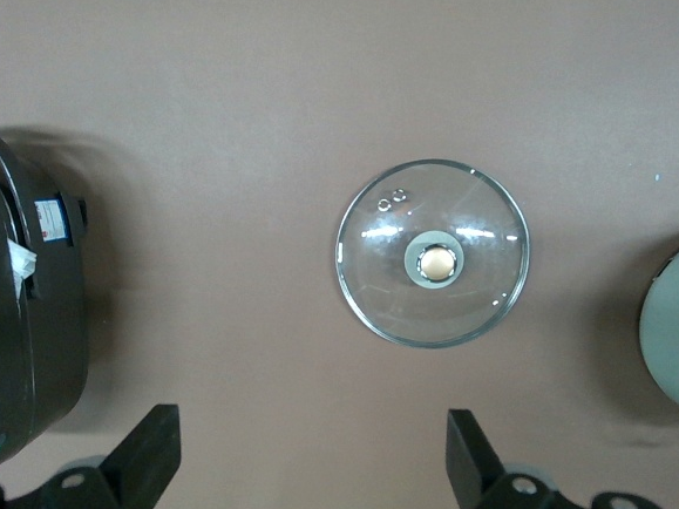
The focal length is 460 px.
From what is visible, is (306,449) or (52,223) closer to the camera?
(52,223)

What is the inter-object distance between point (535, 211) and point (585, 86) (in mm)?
158

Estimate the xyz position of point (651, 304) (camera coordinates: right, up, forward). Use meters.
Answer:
(0.374, -0.060, 0.536)

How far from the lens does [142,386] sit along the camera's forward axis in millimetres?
617

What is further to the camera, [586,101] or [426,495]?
[426,495]

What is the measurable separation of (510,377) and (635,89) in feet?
1.256

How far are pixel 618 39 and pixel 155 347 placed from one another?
0.693m

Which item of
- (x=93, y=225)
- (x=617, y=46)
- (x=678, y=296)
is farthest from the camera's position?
(x=93, y=225)

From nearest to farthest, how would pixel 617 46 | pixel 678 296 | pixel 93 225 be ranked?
pixel 678 296, pixel 617 46, pixel 93 225

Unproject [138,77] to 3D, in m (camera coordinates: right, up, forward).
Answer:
(-0.247, 0.218, 0.562)

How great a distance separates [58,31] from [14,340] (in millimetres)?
376

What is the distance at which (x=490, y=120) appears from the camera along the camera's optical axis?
0.549m

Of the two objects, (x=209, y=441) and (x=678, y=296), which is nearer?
(x=678, y=296)

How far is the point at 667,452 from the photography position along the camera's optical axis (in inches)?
23.34

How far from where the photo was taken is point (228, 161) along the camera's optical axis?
57.1cm

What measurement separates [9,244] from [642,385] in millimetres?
756

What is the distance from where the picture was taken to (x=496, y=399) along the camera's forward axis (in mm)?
596

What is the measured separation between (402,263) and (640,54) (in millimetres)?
372

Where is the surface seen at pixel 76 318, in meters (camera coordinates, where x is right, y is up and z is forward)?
(-0.317, -0.077, 0.546)

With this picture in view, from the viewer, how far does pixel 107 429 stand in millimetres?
629

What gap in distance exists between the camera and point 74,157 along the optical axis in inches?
22.78

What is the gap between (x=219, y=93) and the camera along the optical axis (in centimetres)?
56.0

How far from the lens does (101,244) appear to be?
593 mm
